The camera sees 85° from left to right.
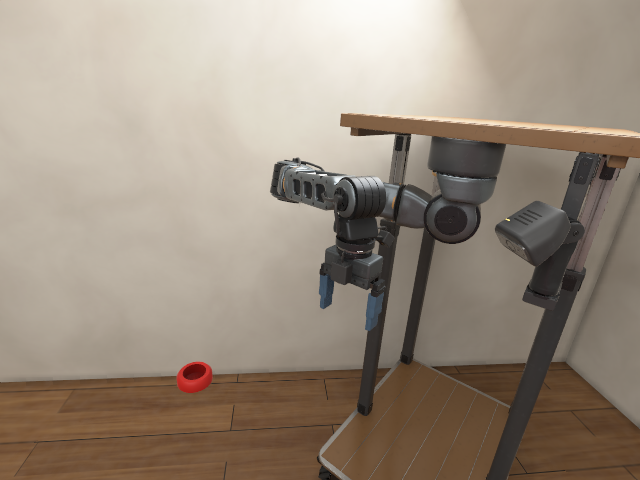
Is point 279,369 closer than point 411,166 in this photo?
No

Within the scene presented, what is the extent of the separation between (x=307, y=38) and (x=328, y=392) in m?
1.57

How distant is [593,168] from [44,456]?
195.4 cm

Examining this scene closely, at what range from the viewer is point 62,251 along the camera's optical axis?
146.8cm

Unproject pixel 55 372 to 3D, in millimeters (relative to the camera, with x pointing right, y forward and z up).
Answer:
(-1279, 1680, -641)

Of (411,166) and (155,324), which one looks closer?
(411,166)

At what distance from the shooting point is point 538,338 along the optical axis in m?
0.95

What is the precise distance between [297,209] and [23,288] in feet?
4.06

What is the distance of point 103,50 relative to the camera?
1.22 m

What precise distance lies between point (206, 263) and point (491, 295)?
1446 mm

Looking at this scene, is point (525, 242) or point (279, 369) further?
point (279, 369)

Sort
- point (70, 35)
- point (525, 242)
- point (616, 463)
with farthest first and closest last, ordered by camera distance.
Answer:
point (616, 463) → point (70, 35) → point (525, 242)

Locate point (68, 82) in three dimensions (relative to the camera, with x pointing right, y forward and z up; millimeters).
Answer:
(-903, 1246, 565)

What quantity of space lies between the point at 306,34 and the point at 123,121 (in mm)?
760

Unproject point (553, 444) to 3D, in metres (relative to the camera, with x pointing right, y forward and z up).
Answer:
(1.032, 1.535, -0.904)

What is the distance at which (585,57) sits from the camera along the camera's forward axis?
142.9 centimetres

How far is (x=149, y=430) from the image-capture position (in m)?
1.48

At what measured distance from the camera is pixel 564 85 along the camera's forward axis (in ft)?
4.79

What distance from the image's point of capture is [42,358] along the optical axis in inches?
64.69

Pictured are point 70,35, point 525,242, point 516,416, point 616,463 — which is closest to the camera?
point 525,242

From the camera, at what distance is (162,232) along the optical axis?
1489 millimetres

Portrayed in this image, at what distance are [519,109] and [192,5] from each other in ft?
4.41

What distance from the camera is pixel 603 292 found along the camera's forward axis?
1.83 meters
